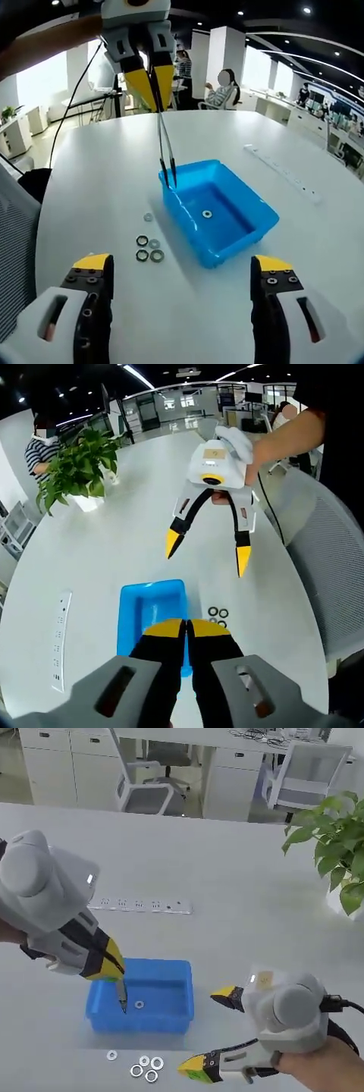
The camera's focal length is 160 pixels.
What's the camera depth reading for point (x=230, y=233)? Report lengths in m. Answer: approx. 0.23 metres
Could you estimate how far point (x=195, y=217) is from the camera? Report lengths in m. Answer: approx. 0.25 metres
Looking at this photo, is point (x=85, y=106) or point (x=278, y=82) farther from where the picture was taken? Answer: point (x=278, y=82)
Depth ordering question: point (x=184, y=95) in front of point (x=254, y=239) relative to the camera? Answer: no
